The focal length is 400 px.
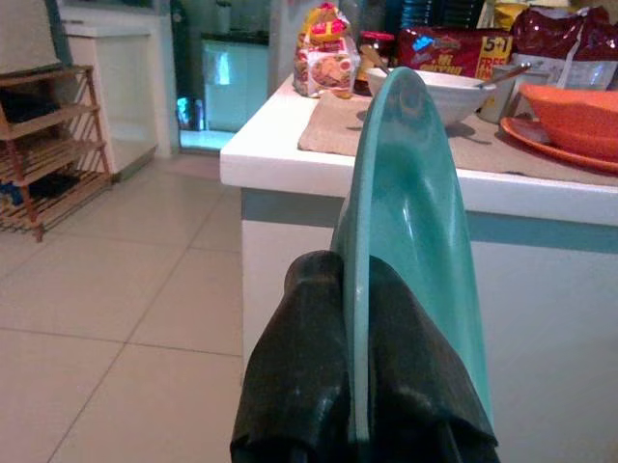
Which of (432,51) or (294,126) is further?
(432,51)

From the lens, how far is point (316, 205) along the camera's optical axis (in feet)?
1.256

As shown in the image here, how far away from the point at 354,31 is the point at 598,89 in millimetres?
422

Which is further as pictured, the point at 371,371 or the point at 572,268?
the point at 572,268

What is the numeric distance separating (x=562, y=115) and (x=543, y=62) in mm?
245

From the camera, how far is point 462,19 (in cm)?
78.6

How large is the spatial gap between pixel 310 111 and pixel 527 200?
309 mm

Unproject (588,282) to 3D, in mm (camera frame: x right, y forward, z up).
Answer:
(293, 410, -53)

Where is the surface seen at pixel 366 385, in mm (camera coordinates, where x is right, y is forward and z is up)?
(9, 62, -24)

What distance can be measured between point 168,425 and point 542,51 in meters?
1.039

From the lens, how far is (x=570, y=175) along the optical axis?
38.2cm

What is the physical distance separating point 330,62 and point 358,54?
0.059 metres

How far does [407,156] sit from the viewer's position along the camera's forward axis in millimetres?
189

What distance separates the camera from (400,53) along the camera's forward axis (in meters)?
0.656

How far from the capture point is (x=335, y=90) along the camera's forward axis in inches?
25.49

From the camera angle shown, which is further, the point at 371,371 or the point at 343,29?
the point at 343,29

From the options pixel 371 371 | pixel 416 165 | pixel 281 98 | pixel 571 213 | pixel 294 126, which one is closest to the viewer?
pixel 371 371

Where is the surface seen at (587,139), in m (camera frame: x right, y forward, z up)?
(0.303, 0.425, 0.101)

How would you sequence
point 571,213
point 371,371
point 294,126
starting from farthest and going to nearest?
point 294,126 → point 571,213 → point 371,371

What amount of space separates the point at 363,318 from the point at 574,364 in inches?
20.79

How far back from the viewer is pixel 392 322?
0.216 feet

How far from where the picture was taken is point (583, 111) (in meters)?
0.412

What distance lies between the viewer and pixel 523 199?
1.177 feet
